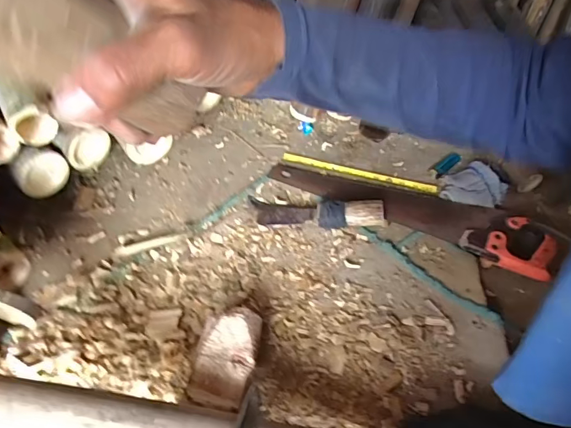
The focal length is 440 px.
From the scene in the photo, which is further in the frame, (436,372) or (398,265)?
(398,265)

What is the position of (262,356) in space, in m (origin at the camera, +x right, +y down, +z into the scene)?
(-0.030, 0.194, 0.603)

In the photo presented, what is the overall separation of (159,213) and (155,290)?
0.507ft

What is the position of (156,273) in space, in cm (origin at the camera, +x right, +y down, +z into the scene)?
(-19.3, 9.1, 68.2)

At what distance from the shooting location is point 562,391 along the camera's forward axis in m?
0.31

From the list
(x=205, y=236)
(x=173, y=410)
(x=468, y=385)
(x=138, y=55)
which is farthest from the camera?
(x=205, y=236)

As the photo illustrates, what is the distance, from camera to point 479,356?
591 mm

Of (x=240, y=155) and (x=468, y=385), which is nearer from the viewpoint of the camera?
(x=468, y=385)

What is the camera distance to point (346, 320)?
2.070ft

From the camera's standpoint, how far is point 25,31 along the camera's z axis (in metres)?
0.19

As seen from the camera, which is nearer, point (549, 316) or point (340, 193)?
point (549, 316)

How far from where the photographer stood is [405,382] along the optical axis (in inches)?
22.75

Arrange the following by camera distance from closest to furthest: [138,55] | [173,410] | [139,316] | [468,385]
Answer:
[138,55] → [173,410] → [468,385] → [139,316]

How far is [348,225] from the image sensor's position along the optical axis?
72.7cm

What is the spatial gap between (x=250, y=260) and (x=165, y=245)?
135mm

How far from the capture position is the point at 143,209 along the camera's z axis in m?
0.77

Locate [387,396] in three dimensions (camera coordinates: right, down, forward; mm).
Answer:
(133, 238, 566)

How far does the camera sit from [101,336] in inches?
24.10

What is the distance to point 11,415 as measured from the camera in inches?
17.23

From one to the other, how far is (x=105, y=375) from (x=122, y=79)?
487 millimetres

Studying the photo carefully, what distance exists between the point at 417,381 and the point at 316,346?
0.467ft

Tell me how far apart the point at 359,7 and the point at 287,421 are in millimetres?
696

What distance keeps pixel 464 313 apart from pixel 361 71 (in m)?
0.47
